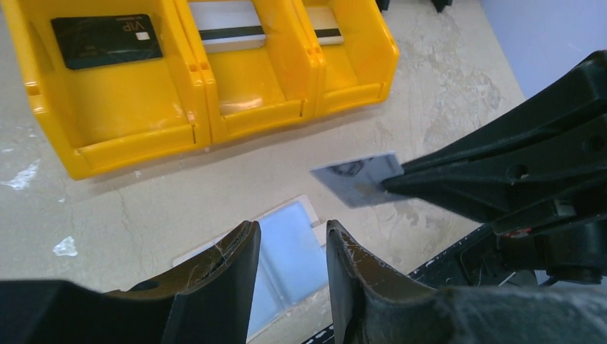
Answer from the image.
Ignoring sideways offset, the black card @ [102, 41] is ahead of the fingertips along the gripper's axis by 0.226 meters.
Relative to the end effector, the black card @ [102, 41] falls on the left.
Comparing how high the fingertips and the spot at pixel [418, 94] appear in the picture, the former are lower.
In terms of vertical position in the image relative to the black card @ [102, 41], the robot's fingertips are further down.
